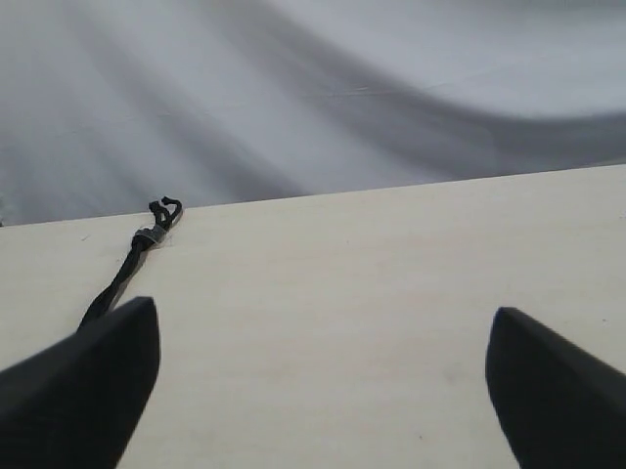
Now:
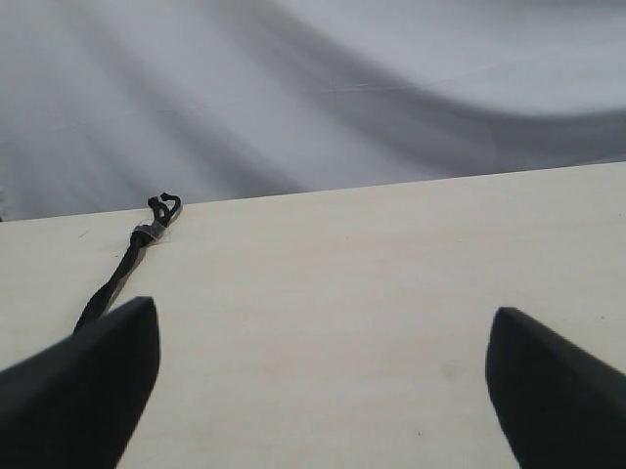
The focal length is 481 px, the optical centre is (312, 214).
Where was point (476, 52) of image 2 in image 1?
[476, 56]
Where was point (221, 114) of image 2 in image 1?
[222, 119]
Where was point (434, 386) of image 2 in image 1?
[435, 389]
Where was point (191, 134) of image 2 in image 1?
[192, 138]
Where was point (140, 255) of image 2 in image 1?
[141, 259]
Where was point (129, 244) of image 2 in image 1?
[130, 249]
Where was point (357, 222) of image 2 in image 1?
[357, 225]
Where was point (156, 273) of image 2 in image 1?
[156, 276]
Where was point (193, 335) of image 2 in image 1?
[193, 339]
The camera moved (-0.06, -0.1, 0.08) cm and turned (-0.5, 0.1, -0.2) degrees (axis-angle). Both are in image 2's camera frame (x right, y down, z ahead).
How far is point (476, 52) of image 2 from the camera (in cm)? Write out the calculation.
In image 1: (476, 56)
Lens distortion: small
With the camera's turn undone = (476, 56) rotated by (0.5, -0.1, 0.2) degrees = (476, 52)
Parallax in x = 476 - 476 = 0 px, too small to triangulate
Depth ~ 91.6 cm
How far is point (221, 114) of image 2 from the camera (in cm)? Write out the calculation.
In image 1: (222, 119)
Lens distortion: small
With the camera's turn undone = (222, 119) rotated by (0.5, -0.1, 0.2) degrees = (221, 114)
Parallax in x = 221 - 221 = 0 px, too small to triangulate
Depth ~ 103.0 cm
